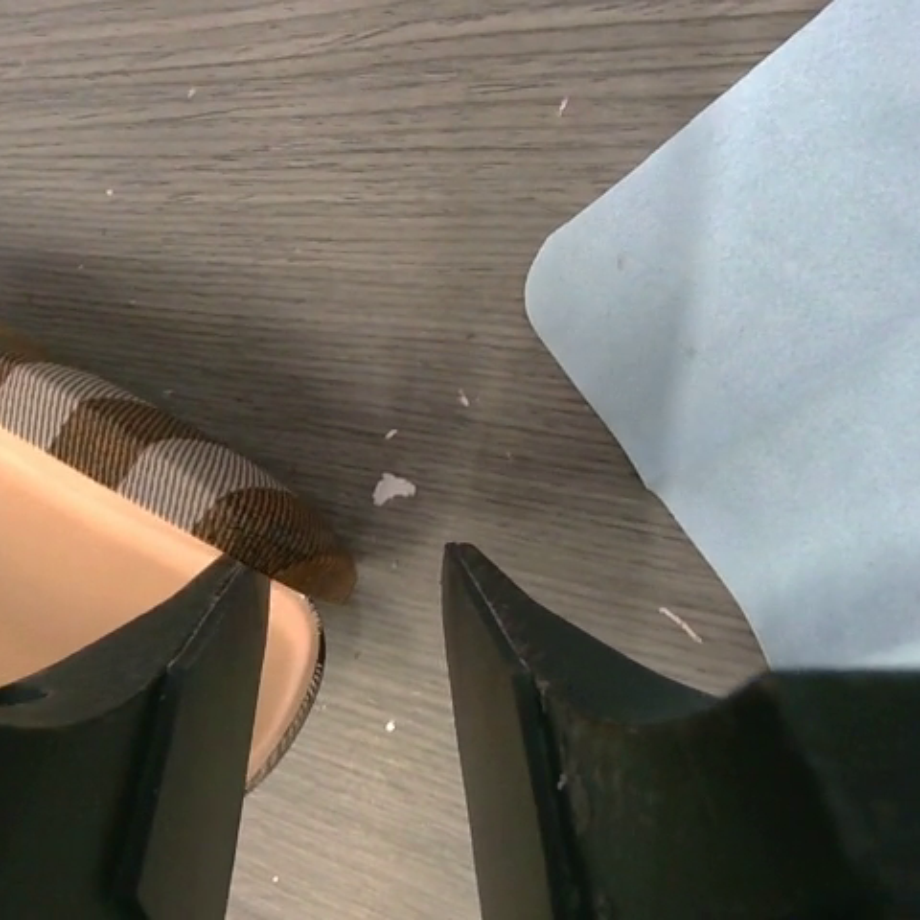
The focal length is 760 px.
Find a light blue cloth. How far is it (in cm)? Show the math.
Location: (765, 307)
Edge pixels: (758, 68), (758, 635)
Size in pixels = 635 - 68 = 567 px
Actual size ≈ 9.7 cm
Distance = focal length × actual size / size in pixels = 760 × 9.7 / 567 = 13.0 cm
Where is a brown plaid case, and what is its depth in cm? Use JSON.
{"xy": [114, 436], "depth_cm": 12.9}
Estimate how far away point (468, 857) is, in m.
0.188
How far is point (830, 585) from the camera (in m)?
0.132
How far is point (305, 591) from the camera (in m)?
0.141
